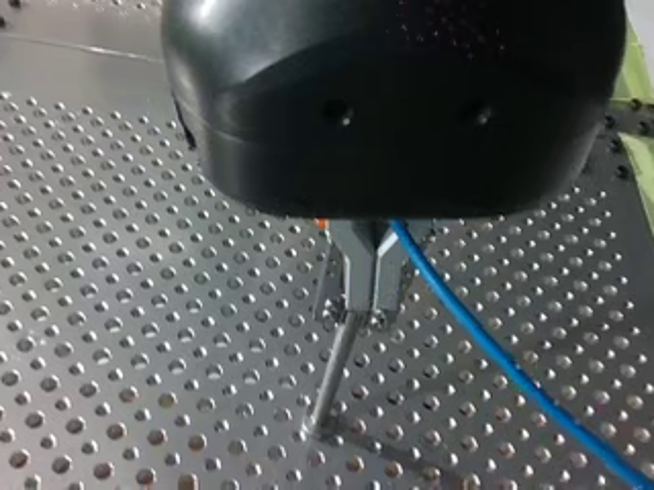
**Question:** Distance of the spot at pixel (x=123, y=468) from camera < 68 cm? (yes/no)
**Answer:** Yes

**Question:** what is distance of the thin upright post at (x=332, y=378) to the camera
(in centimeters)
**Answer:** Around 27.9 cm.

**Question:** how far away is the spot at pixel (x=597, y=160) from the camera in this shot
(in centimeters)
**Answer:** Its depth is about 48.9 cm.

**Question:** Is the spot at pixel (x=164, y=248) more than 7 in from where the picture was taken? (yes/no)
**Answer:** Yes

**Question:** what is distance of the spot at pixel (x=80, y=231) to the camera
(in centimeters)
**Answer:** The depth is 38.3 cm.

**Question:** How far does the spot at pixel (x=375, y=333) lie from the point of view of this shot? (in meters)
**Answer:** Looks like 0.363 m.

